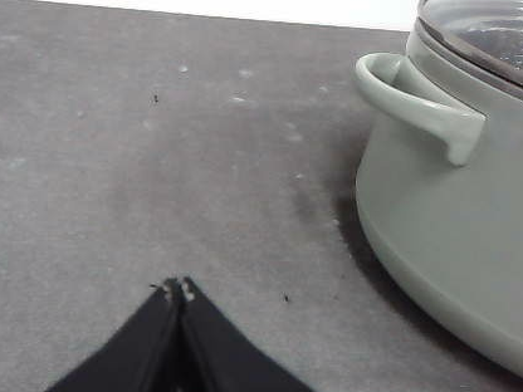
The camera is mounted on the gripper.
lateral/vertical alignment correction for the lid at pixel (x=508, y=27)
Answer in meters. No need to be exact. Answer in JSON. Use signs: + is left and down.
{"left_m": -0.21, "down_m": -0.04}
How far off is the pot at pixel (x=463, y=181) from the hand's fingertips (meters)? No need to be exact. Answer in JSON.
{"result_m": 0.18}
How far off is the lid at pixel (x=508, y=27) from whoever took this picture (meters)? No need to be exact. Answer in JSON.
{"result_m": 0.36}
